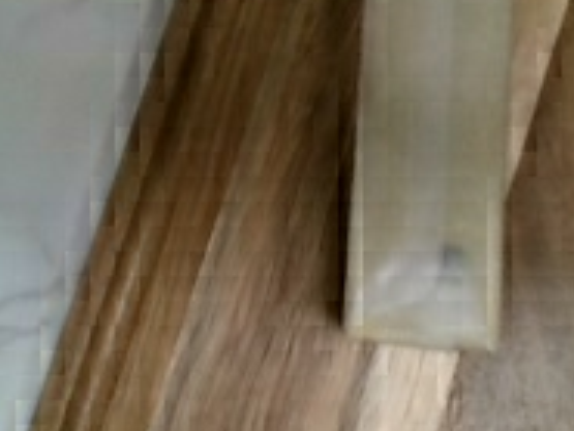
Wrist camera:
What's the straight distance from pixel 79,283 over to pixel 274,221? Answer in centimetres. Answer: Roughly 5.0cm.
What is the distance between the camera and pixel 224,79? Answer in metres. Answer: Pixel 224,79 sits about 0.231m away.
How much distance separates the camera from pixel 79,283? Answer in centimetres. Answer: Depth: 23.2cm.
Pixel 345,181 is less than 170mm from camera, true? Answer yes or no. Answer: No.
